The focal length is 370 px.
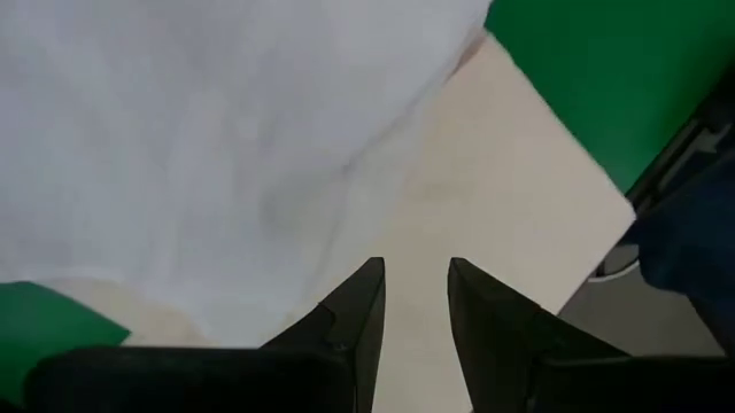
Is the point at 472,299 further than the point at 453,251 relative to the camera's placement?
No

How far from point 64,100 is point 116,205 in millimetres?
53

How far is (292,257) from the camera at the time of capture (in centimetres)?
20.6

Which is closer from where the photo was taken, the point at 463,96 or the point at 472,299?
the point at 472,299

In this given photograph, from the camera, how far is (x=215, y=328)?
0.203 meters

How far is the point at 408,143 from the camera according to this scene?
0.681ft

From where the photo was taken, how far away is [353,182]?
20.5 cm

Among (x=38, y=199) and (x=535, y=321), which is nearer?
(x=535, y=321)

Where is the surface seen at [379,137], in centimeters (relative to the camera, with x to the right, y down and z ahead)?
(0.5, -4.0, 20.3)

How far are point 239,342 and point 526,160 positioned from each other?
0.198m

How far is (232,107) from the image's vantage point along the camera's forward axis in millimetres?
185

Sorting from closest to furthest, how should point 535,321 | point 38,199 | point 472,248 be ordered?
point 535,321, point 38,199, point 472,248

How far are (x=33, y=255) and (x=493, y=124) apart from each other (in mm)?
249

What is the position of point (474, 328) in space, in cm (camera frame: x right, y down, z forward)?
(2.2, 2.5, 8.0)

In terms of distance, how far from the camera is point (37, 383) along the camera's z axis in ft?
0.120

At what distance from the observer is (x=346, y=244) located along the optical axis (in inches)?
8.30

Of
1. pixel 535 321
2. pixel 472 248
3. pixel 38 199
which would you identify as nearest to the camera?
pixel 535 321

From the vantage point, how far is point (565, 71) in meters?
0.224

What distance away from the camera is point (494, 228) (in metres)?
0.228

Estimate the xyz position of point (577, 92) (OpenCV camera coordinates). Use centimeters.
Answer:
(12.7, -7.3, 22.7)

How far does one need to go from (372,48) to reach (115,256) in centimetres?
17.1

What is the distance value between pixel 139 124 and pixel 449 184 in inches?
6.50

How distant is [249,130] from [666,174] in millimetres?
272
